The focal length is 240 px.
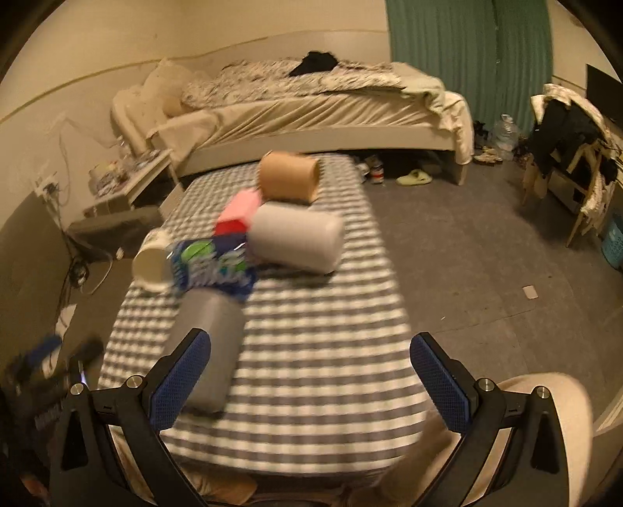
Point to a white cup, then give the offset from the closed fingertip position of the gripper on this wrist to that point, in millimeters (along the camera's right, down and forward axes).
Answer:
(295, 238), offset (-18, -62, 127)

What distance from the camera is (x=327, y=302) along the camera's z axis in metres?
0.26

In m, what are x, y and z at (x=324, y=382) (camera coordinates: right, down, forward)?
(0.012, 0.110, 0.200)

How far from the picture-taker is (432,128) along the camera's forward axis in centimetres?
107.1

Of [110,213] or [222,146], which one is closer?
[110,213]

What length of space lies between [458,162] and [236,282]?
4.937 ft

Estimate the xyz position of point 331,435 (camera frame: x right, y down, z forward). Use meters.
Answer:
(0.017, 0.147, 0.165)

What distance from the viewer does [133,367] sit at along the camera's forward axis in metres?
0.21

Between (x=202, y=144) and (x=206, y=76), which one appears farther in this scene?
(x=206, y=76)

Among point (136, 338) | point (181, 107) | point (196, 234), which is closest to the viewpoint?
point (136, 338)

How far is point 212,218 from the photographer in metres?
0.40

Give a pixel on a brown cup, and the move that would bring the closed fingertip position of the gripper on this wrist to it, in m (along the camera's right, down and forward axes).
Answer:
(288,175), offset (-0.037, -0.169, 0.224)

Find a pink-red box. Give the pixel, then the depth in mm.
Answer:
(238, 211), 301 mm

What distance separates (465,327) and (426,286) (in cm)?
22.7

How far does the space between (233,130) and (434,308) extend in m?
1.28

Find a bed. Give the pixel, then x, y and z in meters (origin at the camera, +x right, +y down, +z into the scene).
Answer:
(311, 105), at (0.001, -0.795, 1.041)

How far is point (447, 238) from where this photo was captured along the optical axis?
3.301 ft

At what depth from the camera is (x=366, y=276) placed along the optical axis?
0.28 metres

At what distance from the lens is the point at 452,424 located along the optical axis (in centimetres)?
6.0

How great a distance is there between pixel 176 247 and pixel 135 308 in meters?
0.13

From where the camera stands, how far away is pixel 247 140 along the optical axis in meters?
1.14
